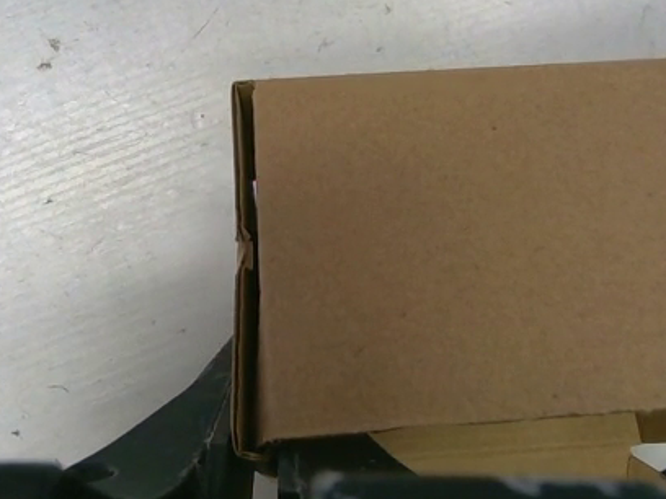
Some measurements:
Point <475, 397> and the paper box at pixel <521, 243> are 25 mm apart.
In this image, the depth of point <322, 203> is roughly 103 mm.
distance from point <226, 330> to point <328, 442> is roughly 123 mm
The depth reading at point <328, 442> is 86 mm.
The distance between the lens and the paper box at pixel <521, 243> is 99 mm.
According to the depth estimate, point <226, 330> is 205 mm from the camera.
